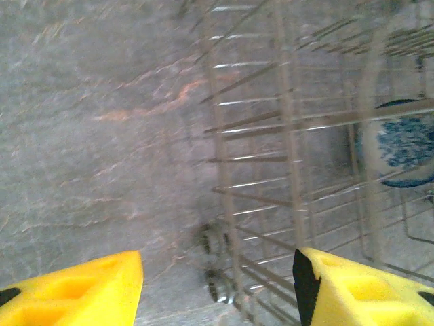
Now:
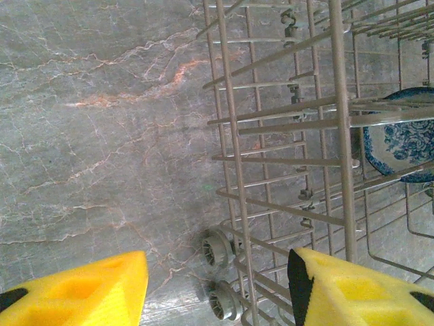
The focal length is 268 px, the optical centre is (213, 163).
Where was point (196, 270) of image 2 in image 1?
[197, 259]
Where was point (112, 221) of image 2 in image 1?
[126, 212]
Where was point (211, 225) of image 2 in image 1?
[210, 220]
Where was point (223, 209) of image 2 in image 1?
[221, 206]
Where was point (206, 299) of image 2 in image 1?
[205, 285]
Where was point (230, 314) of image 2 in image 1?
[225, 298]
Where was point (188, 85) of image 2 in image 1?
[191, 101]
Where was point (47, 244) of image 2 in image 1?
[74, 228]
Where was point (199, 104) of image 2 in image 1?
[200, 117]
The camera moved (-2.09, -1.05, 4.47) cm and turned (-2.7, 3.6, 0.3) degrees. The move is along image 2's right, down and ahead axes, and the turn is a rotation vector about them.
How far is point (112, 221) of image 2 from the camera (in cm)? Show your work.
Match in image 1: (126, 212)
Lens distortion: small
With the camera's turn undone = (126, 212) rotated by (2.7, -3.6, -0.3) degrees = (108, 201)
Shift in y = 201 - 221 = -20 px
Pixels from centre = 201 - 163 = 38 px
Depth = (focal length * move down - pixels from centre * move ahead) / shift = (268 * (-1.05) - 38 * 4.47) / (-20) = (-281.4 - 169.86) / (-20) = -451.26 / (-20) = 22.6 cm
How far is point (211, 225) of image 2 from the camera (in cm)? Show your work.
Match in image 1: (210, 220)
Lens distortion: small
With the camera's turn undone = (210, 220) rotated by (2.7, -3.6, -0.3) degrees = (193, 207)
Shift in x = 193 - 211 = -18 px
Pixels from centre = 193 - 213 = -20 px
Depth = (focal length * move right - pixels from centre * move ahead) / shift = (268 * (-2.09) - (-20) * 4.47) / (-18) = (-560.12 - (-89.4)) / (-18) = -470.72 / (-18) = 26.2 cm
